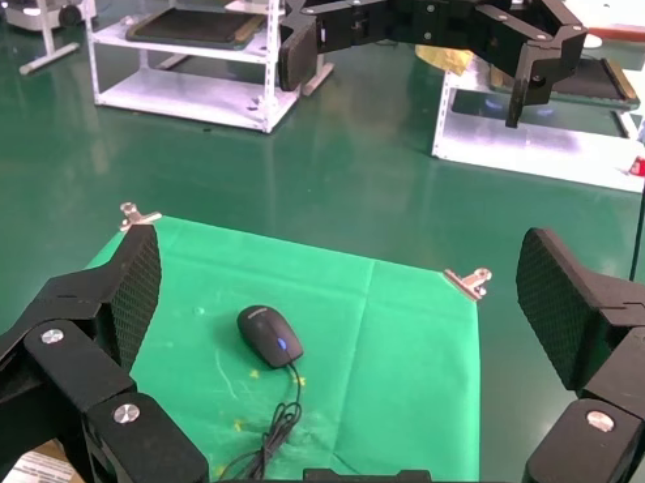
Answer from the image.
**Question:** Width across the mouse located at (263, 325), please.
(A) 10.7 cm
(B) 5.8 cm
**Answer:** B

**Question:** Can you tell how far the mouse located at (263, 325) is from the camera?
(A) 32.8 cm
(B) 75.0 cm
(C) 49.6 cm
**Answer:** B

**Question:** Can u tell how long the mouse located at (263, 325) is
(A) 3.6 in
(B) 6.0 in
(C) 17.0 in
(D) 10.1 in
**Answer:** A

